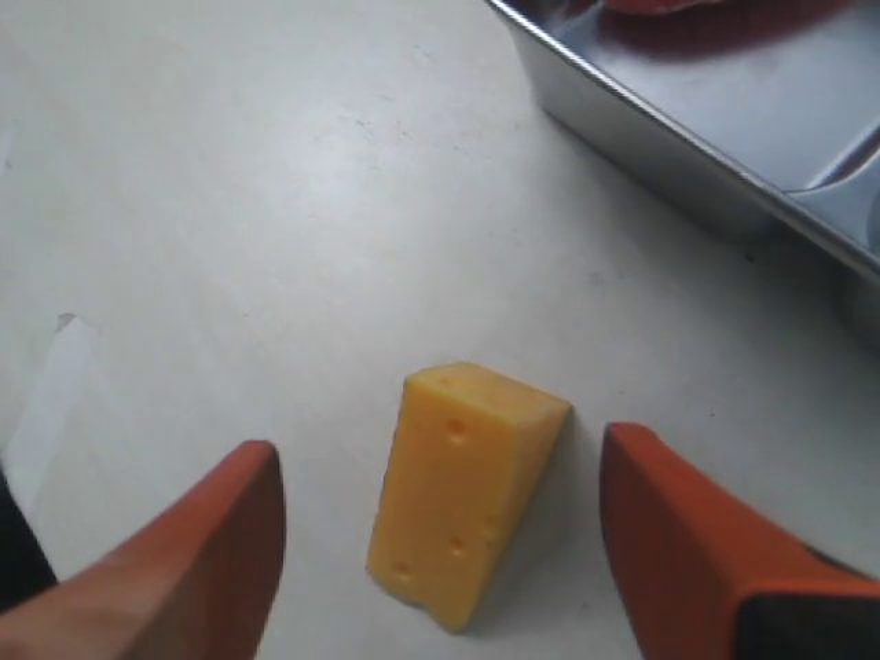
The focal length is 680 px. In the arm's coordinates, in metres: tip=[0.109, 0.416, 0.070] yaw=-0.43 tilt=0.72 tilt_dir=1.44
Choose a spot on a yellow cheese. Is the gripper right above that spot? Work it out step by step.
Yellow cheese: at (461, 509)
Going straight down, the gripper lands at: (483, 501)
Offset right in the picture ≈ -0.006 m
Offset up in the picture ≈ -0.002 m
Picture right, in the arm's axes = (cos(yaw), sin(yaw)) = (cos(-0.43), sin(-0.43)) = (0.909, -0.417)
Picture up, in the arm's axes = (-sin(yaw), cos(yaw)) = (0.417, 0.909)
Move = offset right * picture right + offset up * picture up = -0.006 * (0.909, -0.417) + (-0.002) * (0.417, 0.909) = (-0.006, 0.001) m
Goal = tip + move = (0.109, 0.416) + (-0.006, 0.001) = (0.103, 0.417) m
Distance to move = sqrt((-0.006)^2 + 0.001^2) = 0.006 m
Lined up (within 0.02 m)? 0.006 < 0.02, so yes
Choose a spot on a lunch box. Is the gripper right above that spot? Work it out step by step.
Lunch box: at (660, 131)
Going straight down, the gripper lands at: (483, 501)
Offset right in the picture ≈ 0.045 m
Offset up in the picture ≈ 0.082 m
Picture right, in the arm's axes = (cos(yaw), sin(yaw)) = (cos(-0.43), sin(-0.43)) = (0.909, -0.417)
Picture up, in the arm's axes = (-sin(yaw), cos(yaw)) = (0.417, 0.909)
Move = offset right * picture right + offset up * picture up = 0.045 * (0.909, -0.417) + 0.082 * (0.417, 0.909) = (0.075, 0.056) m
Goal = tip + move = (0.109, 0.416) + (0.075, 0.056) = (0.184, 0.472) m
Distance to move = sqrt(0.075^2 + 0.056^2) = 0.094 m
Lined up (within 0.02 m)? 0.094 >= 0.02, so no
